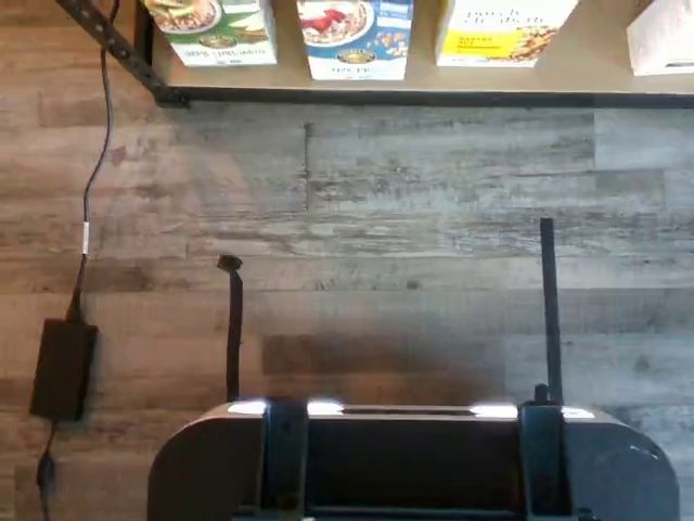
1. the depth at point column 591, row 299? Answer in metres. Number only.
0.945
2. Which is the more faraway one, point column 223, row 32 or point column 483, row 255?
point column 483, row 255
3. What distance separates point column 189, row 123 from the camera? Answer in metres. Number only.
0.977
